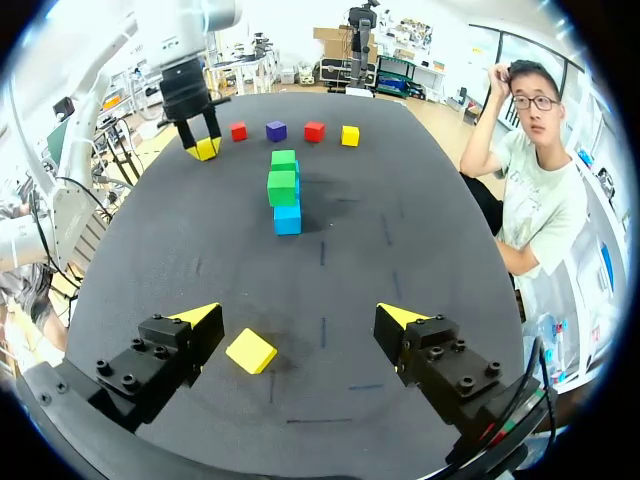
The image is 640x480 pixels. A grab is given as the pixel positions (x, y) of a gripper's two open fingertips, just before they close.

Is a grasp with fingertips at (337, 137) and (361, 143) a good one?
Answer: Yes

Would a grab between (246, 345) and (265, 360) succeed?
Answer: No

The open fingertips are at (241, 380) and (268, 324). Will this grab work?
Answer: Yes

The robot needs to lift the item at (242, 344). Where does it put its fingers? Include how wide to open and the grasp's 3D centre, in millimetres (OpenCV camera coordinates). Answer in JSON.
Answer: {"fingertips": [[234, 335], [279, 370]], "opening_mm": 54, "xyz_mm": [-47, 109, 166]}

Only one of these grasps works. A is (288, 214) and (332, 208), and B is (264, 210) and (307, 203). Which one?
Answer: B

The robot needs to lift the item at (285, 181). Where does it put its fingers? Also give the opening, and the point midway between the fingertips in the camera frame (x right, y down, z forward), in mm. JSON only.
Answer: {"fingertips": [[262, 202], [308, 198]], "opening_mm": 55, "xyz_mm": [-26, -39, 248]}

